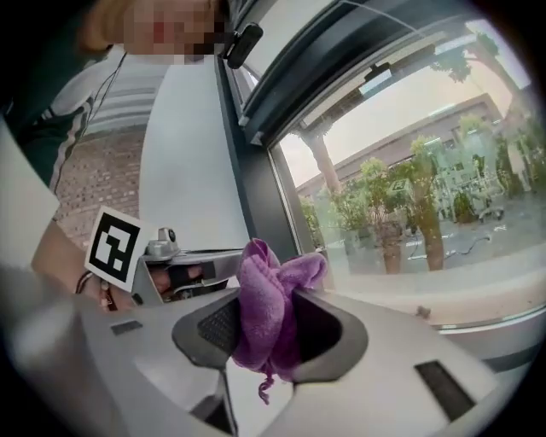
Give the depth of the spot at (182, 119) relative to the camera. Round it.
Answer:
~12 inches
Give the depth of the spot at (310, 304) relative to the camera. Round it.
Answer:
~3 inches
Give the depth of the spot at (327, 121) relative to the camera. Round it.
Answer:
~10 inches
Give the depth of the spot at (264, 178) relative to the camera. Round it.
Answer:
~14 inches
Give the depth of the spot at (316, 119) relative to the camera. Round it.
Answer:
~10 inches
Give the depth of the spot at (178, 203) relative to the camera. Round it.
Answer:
~11 inches
